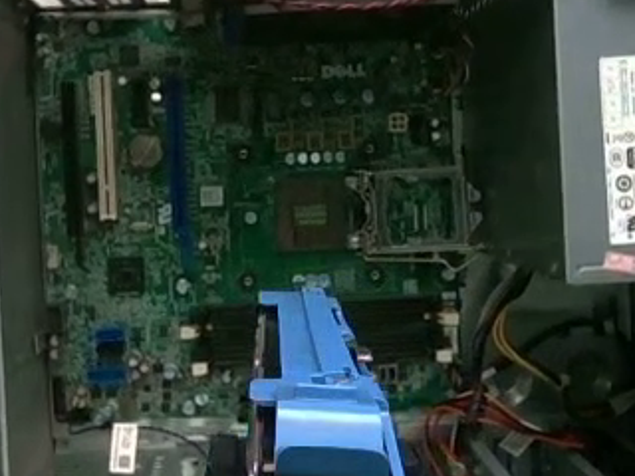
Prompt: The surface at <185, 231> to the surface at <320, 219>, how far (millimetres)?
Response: Around 79 mm.

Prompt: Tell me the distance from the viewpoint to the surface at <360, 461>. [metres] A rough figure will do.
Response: Around 0.12 m.

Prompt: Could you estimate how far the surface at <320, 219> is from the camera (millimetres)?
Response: Around 460 mm.

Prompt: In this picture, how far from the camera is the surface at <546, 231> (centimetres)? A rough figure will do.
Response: Around 35 cm.

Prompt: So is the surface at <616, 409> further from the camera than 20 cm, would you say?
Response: Yes.

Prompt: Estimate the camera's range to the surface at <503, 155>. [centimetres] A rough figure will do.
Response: Around 40 cm.

